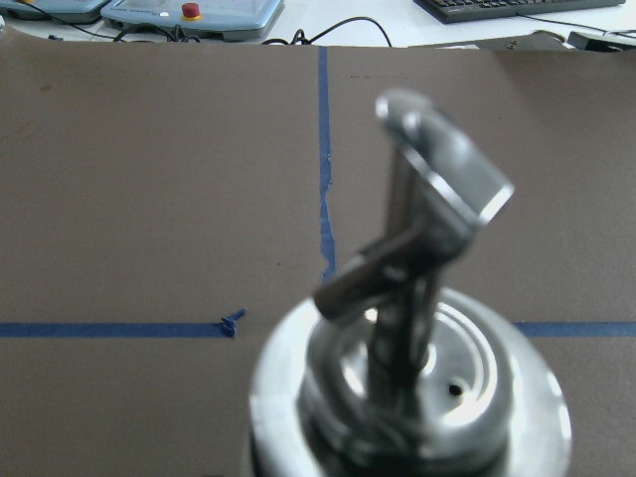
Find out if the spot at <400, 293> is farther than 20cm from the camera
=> No
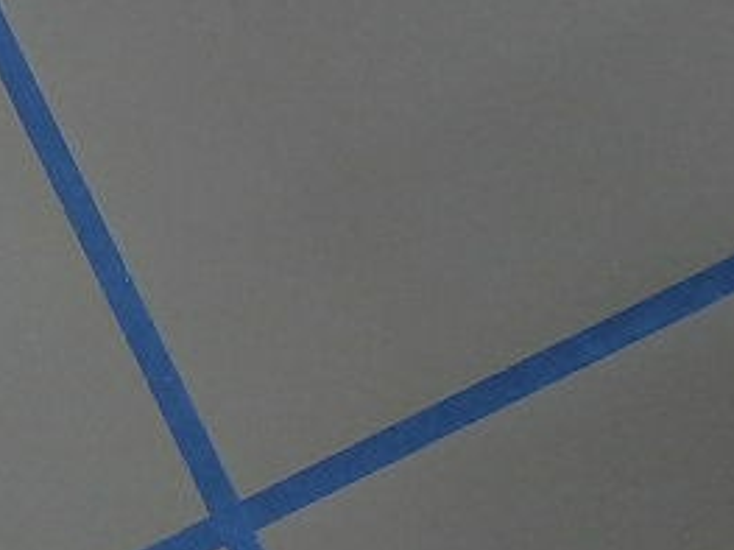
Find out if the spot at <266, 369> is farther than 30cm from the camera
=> Yes
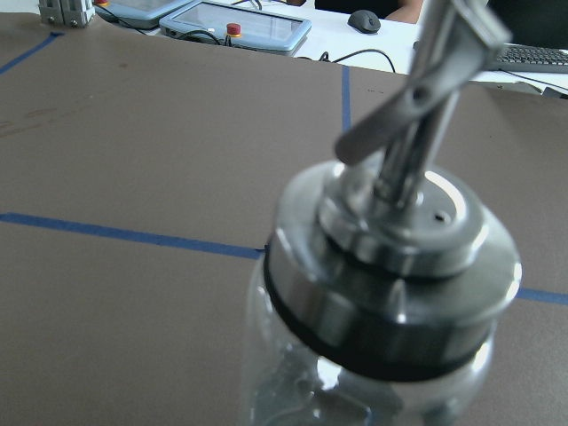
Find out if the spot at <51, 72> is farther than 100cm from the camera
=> No
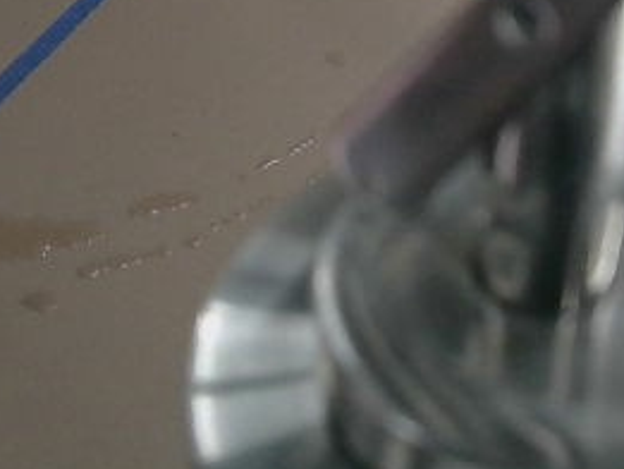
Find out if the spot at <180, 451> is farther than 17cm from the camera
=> Yes
